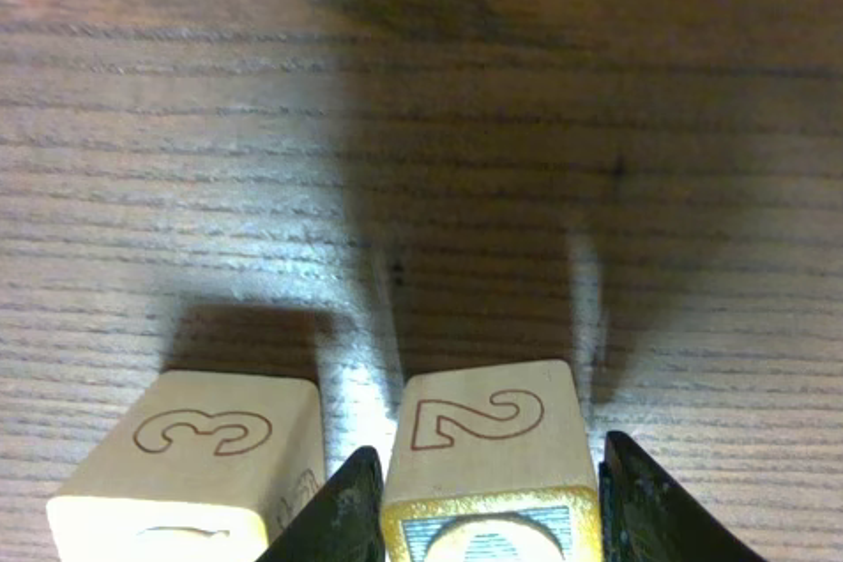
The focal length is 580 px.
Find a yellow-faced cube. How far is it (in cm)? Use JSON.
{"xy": [490, 497], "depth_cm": 7.6}
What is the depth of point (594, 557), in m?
0.078
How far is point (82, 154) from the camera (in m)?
0.087
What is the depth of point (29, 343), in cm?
10.1
